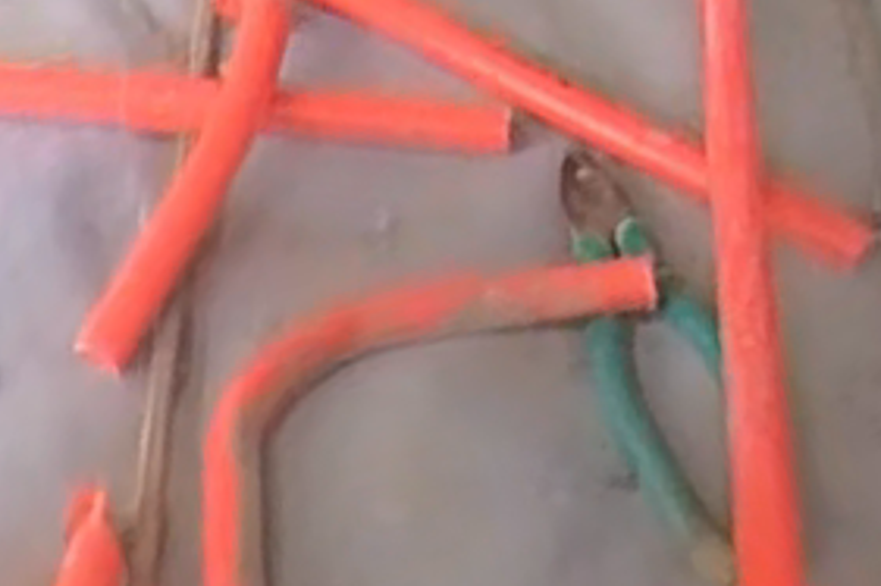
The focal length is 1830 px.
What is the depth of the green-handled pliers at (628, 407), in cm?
70.5
